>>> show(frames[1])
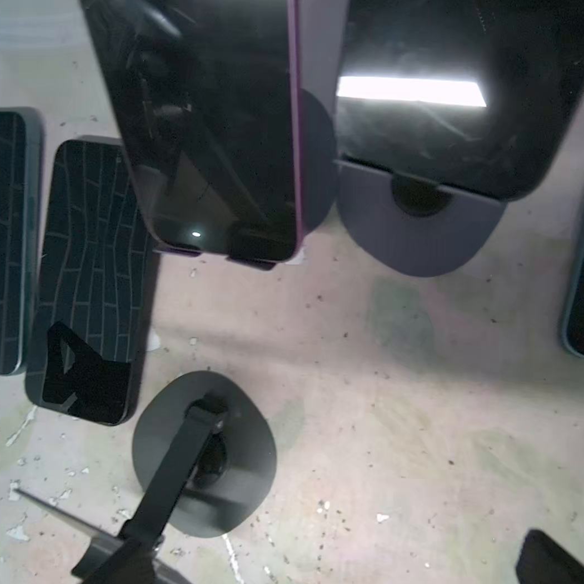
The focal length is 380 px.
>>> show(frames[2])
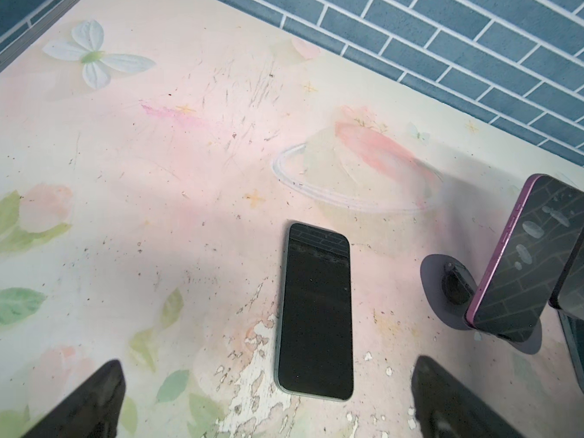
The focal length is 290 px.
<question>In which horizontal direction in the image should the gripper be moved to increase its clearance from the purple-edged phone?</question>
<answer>left</answer>
